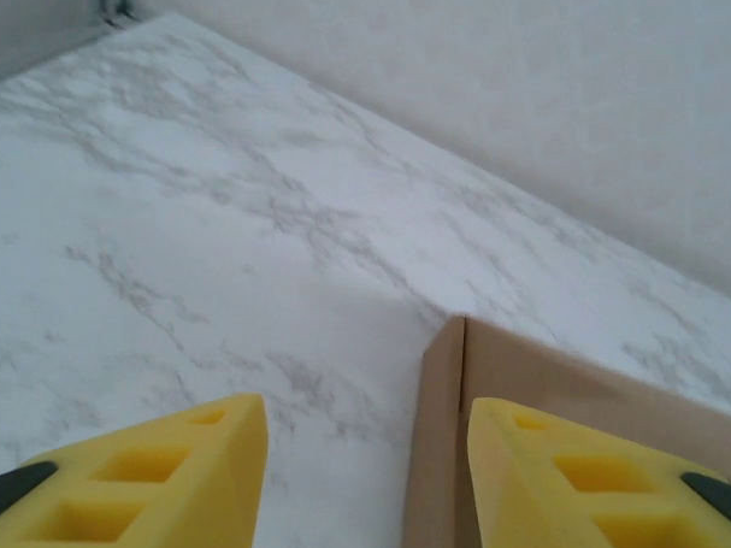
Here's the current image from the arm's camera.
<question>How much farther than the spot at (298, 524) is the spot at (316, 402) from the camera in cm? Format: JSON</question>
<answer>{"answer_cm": 4.5}</answer>
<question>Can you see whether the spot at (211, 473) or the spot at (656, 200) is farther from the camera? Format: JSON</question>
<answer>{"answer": "spot at (656, 200)"}</answer>
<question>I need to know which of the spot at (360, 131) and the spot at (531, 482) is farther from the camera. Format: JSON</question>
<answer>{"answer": "spot at (360, 131)"}</answer>
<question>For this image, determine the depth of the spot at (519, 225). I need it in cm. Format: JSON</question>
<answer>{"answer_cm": 47.9}</answer>
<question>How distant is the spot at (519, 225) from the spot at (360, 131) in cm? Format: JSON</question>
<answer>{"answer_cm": 18.9}</answer>
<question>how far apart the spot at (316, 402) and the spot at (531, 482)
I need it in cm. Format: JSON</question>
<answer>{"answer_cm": 23.0}</answer>
